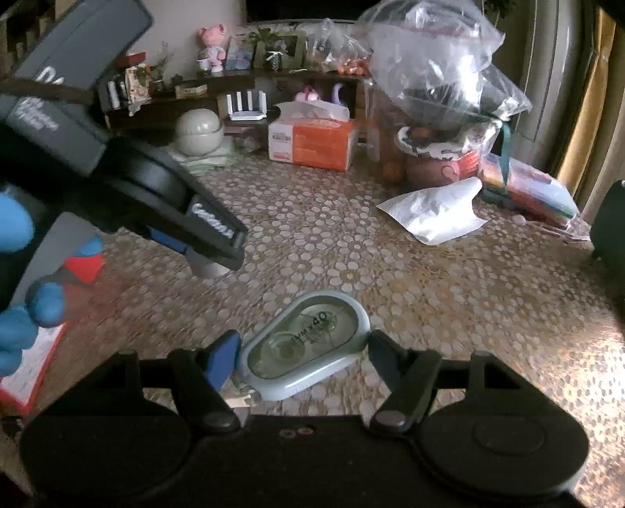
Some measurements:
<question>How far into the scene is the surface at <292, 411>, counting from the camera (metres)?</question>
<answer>0.188 m</answer>
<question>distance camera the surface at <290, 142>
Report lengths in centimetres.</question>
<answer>42.3 cm</answer>
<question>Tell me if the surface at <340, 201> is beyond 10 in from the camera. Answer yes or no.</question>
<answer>Yes</answer>
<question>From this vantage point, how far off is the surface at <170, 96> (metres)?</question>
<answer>1.652 m</answer>
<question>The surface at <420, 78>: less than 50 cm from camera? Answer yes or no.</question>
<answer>Yes</answer>
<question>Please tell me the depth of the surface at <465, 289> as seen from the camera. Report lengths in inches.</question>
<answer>10.6 in</answer>
